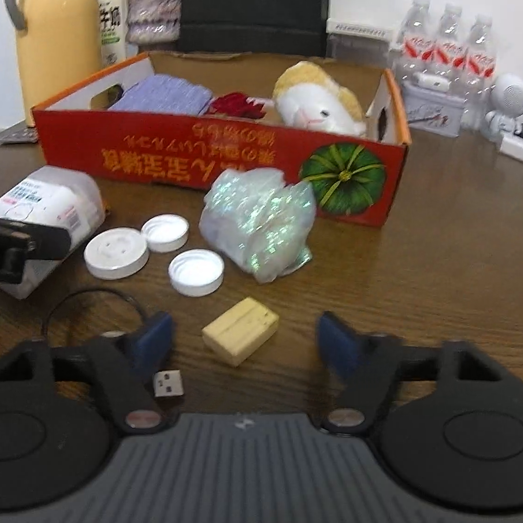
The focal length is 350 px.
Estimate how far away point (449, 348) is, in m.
0.076
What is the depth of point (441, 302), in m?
0.184
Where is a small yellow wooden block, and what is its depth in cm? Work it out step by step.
Pixel: (248, 324)
Endpoints: (214, 352), (266, 307)
Apparent size = sqrt((266 - 214)^2 + (352 - 307)^2) = 69 px
Actual size: about 3.3 cm
Distance = focal length * actual size / apparent size = 350 * 3.3 / 69 = 16.7 cm
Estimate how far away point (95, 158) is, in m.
0.283
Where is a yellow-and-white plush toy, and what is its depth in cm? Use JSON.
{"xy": [307, 97], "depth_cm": 27.1}
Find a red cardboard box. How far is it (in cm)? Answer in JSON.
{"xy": [354, 175], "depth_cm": 22.0}
